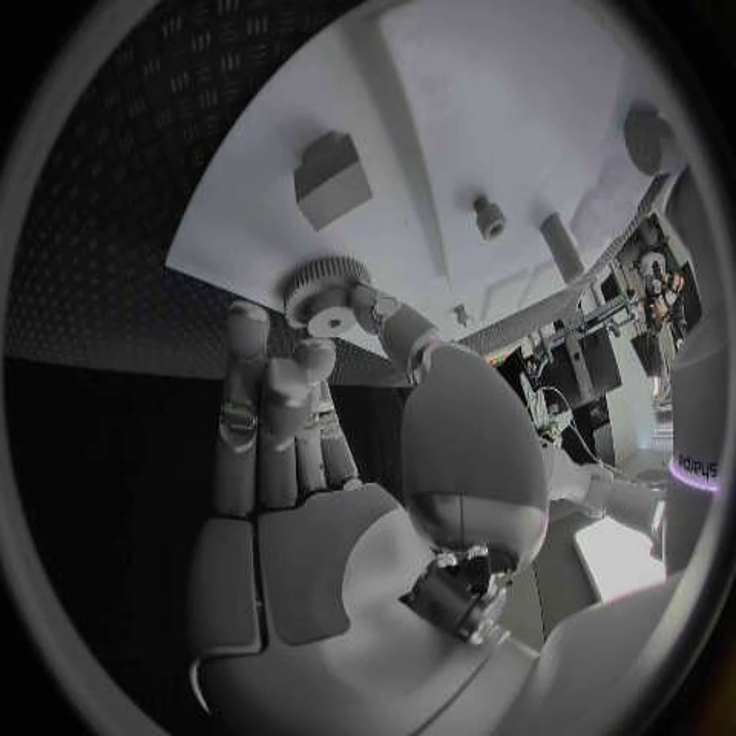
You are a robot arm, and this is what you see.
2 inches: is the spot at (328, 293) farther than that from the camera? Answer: yes
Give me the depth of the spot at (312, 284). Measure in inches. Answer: 4.3 inches
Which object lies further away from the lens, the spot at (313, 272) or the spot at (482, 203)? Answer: the spot at (313, 272)
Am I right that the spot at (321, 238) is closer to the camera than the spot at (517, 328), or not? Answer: yes
